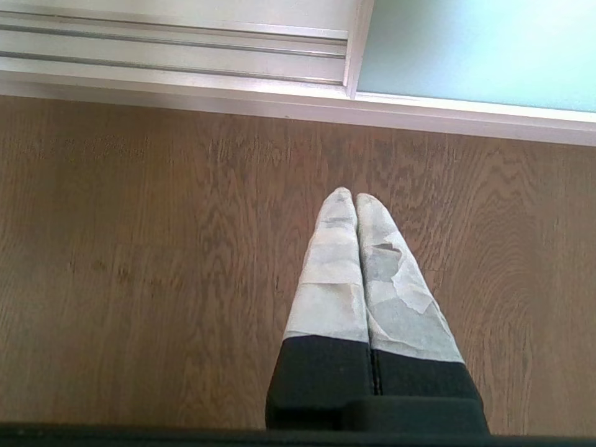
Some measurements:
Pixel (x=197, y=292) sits 0.603 meters from the camera.
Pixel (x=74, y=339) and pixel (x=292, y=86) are 0.488 meters apart.
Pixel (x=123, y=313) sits 0.602 meters from the camera.
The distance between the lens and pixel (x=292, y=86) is 0.562 meters.
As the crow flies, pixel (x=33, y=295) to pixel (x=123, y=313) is 0.139 meters.
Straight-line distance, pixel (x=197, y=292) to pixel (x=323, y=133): 0.310 meters.
